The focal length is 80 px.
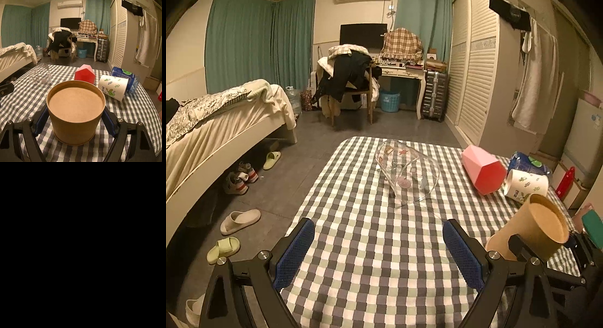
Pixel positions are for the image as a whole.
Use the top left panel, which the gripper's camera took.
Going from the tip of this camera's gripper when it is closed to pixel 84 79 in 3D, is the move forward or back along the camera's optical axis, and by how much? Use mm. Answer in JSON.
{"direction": "forward", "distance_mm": 98}

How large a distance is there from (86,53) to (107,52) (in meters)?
0.708

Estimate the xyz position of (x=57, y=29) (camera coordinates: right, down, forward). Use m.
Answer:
(-0.452, -1.063, 1.267)

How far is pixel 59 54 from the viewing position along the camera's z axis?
2268 millimetres

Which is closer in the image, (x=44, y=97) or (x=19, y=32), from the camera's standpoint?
(x=44, y=97)

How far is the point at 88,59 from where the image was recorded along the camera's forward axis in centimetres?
232.3

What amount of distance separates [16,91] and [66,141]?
0.755 feet

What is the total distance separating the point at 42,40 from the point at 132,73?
134.02 inches

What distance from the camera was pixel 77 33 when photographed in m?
2.109

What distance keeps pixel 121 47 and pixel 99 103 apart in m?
1.511

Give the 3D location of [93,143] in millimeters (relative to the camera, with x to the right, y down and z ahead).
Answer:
(25, 112, 104)

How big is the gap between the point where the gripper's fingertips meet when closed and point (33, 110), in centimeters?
11.1

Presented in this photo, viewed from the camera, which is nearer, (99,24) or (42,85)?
(42,85)

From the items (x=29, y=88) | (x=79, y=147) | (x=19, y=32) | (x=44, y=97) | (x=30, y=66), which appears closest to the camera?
(x=79, y=147)

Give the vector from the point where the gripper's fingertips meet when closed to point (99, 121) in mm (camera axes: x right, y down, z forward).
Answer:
(51, 47, 18)

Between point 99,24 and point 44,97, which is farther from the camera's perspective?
point 99,24

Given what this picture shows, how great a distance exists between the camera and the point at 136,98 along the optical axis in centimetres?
21.7

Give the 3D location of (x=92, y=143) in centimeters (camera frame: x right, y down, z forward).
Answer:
(2.4, 11.2, 10.3)

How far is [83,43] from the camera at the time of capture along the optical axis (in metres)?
2.350

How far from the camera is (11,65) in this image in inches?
31.01

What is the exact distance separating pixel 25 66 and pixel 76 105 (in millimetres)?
1884

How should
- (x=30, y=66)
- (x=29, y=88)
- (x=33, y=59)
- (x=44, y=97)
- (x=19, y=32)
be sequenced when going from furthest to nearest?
(x=19, y=32)
(x=30, y=66)
(x=33, y=59)
(x=29, y=88)
(x=44, y=97)

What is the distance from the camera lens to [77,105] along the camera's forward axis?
0.294 feet

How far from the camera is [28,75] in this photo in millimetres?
283

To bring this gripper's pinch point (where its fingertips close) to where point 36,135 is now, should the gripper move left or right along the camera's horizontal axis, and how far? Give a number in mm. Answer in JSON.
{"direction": "left", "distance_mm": 33}

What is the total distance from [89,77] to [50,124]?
15.9 cm

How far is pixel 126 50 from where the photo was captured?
37.25 inches
